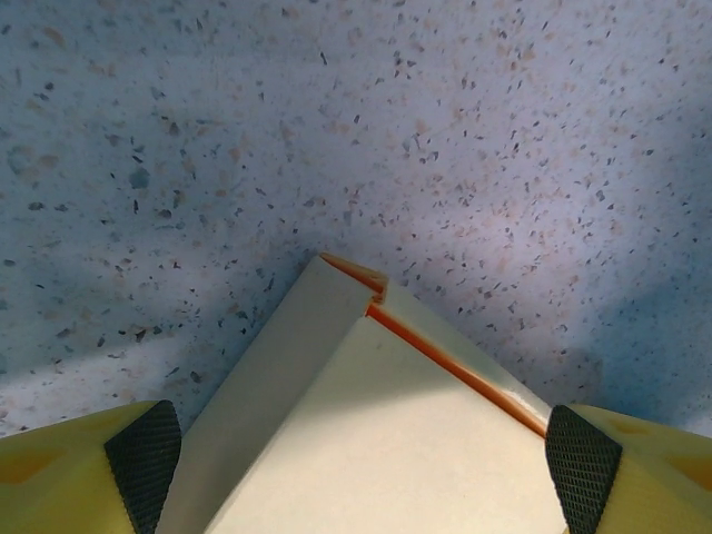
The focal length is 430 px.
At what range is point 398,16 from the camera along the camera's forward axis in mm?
117

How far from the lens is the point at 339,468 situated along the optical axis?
0.097 m

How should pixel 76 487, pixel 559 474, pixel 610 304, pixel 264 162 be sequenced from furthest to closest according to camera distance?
pixel 610 304 → pixel 264 162 → pixel 559 474 → pixel 76 487

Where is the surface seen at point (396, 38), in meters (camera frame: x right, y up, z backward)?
(0.011, 0.063, -0.119)

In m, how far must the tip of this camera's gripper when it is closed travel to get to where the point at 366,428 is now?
0.005

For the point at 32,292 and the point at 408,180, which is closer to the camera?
the point at 32,292

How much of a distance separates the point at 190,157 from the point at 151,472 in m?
0.070

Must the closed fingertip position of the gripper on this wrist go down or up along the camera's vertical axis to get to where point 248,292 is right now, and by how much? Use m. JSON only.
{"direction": "up", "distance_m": 0.027}

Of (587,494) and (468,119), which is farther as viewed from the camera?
(468,119)

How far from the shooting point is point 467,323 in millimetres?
150

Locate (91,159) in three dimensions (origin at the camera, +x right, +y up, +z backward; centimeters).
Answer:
(-6.1, 2.5, -9.9)

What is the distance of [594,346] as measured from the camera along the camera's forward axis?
178mm

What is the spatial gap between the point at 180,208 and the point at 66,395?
55 mm

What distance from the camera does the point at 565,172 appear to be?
152 millimetres

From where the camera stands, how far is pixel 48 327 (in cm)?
10.3

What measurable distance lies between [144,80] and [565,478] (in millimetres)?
125

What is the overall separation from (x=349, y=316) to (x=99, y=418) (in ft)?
0.169

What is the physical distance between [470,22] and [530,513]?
0.142 meters

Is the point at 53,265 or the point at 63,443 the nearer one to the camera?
the point at 63,443

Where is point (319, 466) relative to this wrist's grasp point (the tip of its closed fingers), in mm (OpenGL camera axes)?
(-9, -10, -2)

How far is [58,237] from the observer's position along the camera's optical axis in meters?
0.099

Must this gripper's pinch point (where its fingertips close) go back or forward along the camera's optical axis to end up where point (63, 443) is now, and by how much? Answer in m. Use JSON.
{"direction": "back", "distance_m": 0.023}

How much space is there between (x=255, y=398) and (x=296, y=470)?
20mm

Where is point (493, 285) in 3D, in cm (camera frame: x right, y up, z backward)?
(4.8, -0.7, -15.1)

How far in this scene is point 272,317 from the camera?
12.2 centimetres

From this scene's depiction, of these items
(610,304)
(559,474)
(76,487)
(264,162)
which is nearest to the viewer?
(76,487)

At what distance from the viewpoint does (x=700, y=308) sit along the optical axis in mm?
200
